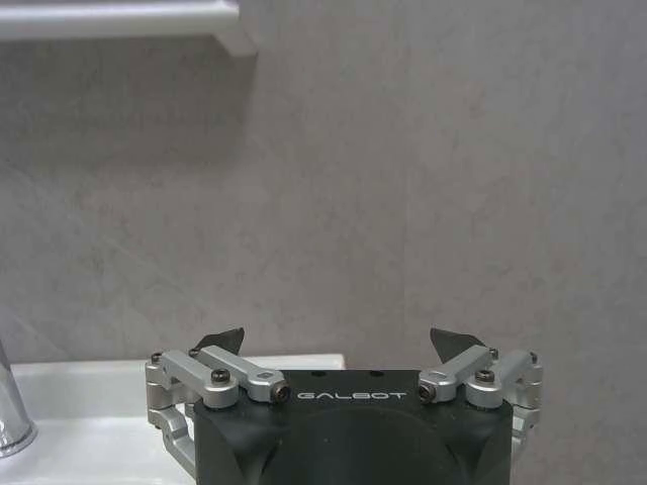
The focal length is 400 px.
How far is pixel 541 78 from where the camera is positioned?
1.436 ft

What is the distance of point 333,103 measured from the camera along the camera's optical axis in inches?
17.28

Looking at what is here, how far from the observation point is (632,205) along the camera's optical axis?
0.475 metres

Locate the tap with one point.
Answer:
(11, 418)

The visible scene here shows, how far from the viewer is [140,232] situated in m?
0.468

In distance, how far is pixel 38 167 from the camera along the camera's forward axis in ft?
1.465

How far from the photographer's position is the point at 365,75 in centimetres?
43.2

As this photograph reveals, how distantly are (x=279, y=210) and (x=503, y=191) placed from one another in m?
0.269

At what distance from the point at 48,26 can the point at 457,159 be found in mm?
417

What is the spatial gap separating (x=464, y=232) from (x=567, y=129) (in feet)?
0.542

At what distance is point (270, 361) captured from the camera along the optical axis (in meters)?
0.499

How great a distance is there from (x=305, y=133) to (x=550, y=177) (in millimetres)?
295

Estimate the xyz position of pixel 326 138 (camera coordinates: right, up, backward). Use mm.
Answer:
(9, 121, -448)

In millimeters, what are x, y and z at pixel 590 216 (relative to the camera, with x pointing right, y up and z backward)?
(335, 35, -477)

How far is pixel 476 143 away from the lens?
0.453 m
